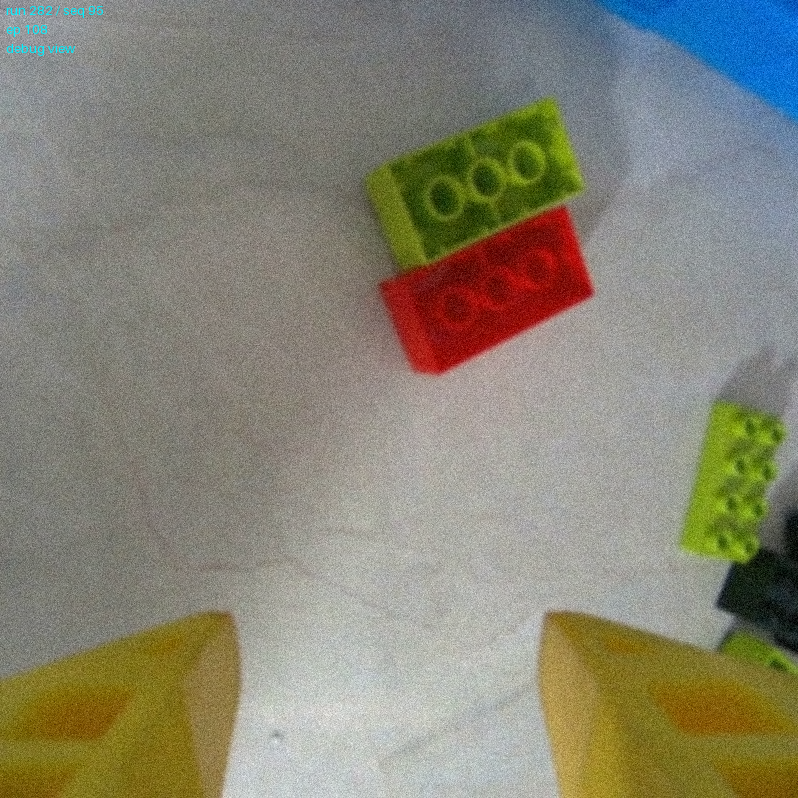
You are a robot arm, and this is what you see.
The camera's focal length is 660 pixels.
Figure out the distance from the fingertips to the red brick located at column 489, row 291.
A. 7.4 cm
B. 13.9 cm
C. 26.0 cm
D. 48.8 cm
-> B. 13.9 cm
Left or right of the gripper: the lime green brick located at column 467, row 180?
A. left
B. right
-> B. right
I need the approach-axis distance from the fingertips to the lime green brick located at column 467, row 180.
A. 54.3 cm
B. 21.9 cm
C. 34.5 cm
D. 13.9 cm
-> D. 13.9 cm
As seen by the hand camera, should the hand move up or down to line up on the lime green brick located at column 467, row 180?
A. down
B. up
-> B. up
